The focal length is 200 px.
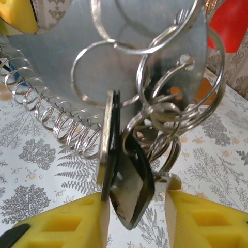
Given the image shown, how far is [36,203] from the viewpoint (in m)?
0.299

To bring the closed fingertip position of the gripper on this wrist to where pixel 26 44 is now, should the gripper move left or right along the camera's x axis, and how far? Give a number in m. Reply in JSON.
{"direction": "left", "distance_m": 0.057}

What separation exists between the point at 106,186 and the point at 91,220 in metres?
0.012

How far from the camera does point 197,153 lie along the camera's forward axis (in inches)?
16.11

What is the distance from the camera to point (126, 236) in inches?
11.02

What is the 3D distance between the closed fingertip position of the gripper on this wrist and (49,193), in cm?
25.9

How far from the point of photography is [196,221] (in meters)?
0.067

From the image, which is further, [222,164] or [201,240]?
[222,164]

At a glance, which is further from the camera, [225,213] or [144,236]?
[144,236]

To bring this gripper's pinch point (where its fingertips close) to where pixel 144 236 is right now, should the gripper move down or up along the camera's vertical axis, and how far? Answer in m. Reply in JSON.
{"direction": "down", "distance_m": 0.123}

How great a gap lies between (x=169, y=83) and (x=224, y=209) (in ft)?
0.157

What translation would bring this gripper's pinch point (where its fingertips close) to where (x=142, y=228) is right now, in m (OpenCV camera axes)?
(0.021, 0.116, 0.197)

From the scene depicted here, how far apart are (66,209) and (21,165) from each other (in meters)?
0.307

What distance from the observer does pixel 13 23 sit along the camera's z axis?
4.63 inches

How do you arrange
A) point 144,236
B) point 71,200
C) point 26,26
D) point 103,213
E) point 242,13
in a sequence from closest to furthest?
point 103,213, point 26,26, point 144,236, point 71,200, point 242,13

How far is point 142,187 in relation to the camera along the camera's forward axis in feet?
0.225

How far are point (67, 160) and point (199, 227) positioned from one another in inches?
12.79

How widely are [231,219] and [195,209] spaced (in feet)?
0.040

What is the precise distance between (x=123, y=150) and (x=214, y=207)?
0.128ft

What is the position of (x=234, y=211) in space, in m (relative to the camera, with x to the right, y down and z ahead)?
(0.038, 0.030, 0.067)

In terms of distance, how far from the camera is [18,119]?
16.30 inches

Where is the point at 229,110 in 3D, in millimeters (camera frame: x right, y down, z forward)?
(293, -38, 541)

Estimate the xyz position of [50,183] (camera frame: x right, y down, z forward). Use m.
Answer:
(-0.115, 0.094, 0.325)

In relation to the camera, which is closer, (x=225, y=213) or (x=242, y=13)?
(x=225, y=213)

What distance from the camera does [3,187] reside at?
31.0 cm

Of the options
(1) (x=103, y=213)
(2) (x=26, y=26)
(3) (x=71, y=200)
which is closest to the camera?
(1) (x=103, y=213)

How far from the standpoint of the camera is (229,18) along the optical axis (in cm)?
39.1
